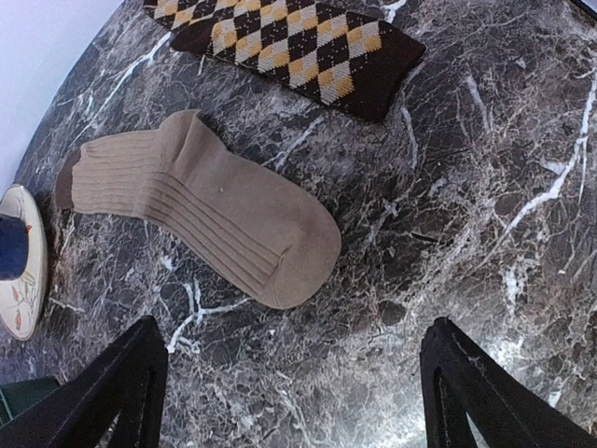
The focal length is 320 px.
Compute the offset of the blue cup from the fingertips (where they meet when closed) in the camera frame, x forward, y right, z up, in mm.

(208, -336, 23)

